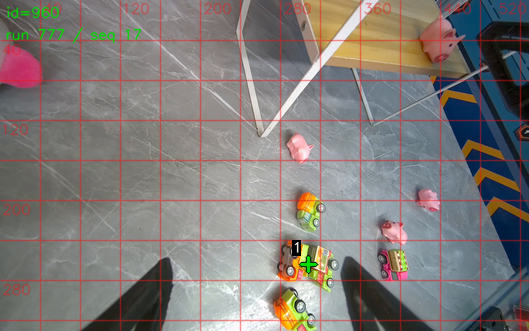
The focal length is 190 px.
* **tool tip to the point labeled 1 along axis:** 110 mm
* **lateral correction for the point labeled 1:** right 71 mm
